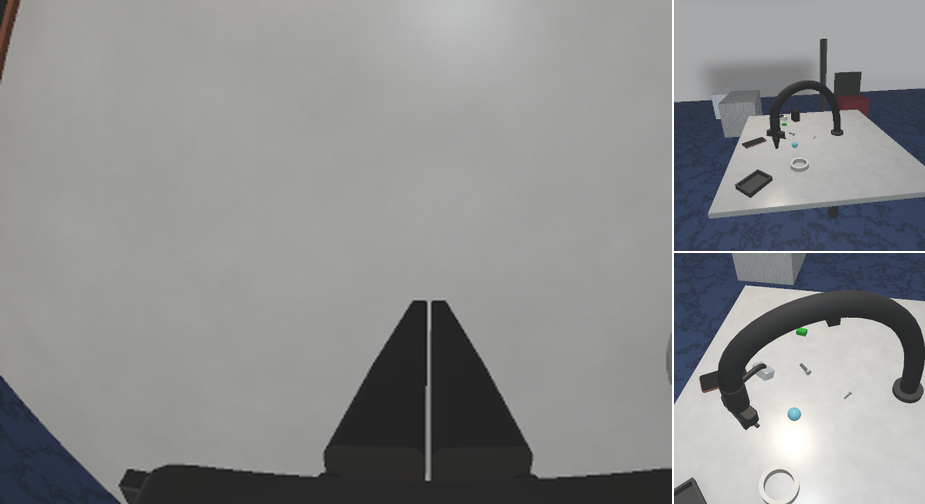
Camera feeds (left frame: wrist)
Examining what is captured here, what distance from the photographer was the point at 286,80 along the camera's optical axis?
0.630 ft

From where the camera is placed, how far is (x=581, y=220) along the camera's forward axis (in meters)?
0.194

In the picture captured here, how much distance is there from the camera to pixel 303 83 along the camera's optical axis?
19.2 cm

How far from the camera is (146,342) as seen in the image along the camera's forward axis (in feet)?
0.838

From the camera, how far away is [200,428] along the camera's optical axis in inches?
10.84

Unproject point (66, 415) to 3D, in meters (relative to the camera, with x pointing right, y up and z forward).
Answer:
(-0.170, -0.098, 0.294)

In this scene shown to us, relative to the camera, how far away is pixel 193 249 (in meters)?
0.228

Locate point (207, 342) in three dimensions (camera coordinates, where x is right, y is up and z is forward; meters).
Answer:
(-0.062, -0.042, 0.248)

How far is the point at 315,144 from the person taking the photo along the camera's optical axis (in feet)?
0.657

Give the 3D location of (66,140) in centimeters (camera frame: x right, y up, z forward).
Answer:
(-12.3, 4.9, 21.8)

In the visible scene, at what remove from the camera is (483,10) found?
0.169m

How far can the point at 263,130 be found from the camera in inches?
7.94
